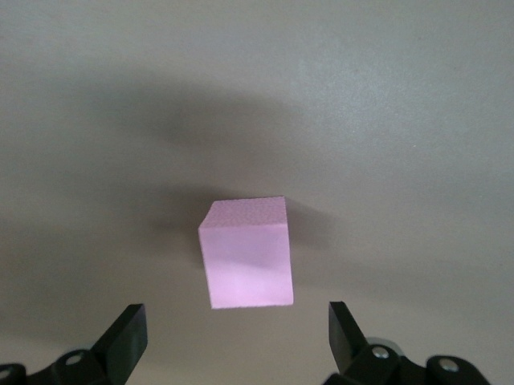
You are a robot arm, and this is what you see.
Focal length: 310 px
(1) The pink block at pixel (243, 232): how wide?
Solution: 59 mm
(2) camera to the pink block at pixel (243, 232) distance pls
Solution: 207 mm
